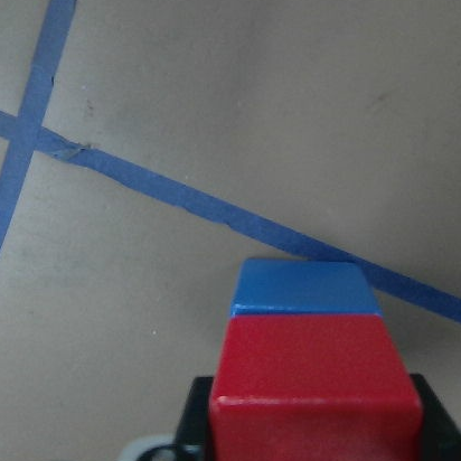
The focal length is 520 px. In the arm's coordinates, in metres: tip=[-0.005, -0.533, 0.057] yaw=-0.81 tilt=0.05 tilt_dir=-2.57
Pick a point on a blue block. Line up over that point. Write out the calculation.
Blue block: pixel (272, 288)
Where the gripper would land: (307, 404)
Gap right in the picture ≈ -0.010 m
Gap up in the picture ≈ 0.030 m
Picture right, in the arm's axes = (cos(yaw), sin(yaw)) = (cos(-0.81), sin(-0.81)) = (0.689, -0.724)
Picture up, in the arm's axes = (-sin(yaw), cos(yaw)) = (0.724, 0.689)
Move = gap right * picture right + gap up * picture up = -0.010 * (0.689, -0.724) + 0.030 * (0.724, 0.689) = (0.015, 0.028) m
New position = tip + move = (-0.005, -0.533) + (0.015, 0.028) = (0.010, -0.505) m
Distance to move = sqrt(0.015^2 + 0.028^2) = 0.032 m
Lined up to begin with (within 0.02 m)? 0.032 >= 0.02, so no
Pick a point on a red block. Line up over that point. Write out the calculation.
Red block: pixel (314, 403)
Where the gripper would land: (307, 404)
Gap right in the picture ≈ 0.000 m
Gap up in the picture ≈ 0.019 m
Picture right, in the arm's axes = (cos(yaw), sin(yaw)) = (cos(-0.81), sin(-0.81)) = (0.689, -0.724)
Picture up, in the arm's axes = (-sin(yaw), cos(yaw)) = (0.724, 0.689)
Move = gap right * picture right + gap up * picture up = 0.000 * (0.689, -0.724) + 0.019 * (0.724, 0.689) = (0.014, 0.013) m
New position = tip + move = (-0.005, -0.533) + (0.014, 0.013) = (0.009, -0.520) m
Distance to move = sqrt(0.014^2 + 0.013^2) = 0.019 m
Lined up to begin with (within 0.02 m)? 0.019 < 0.02, so yes
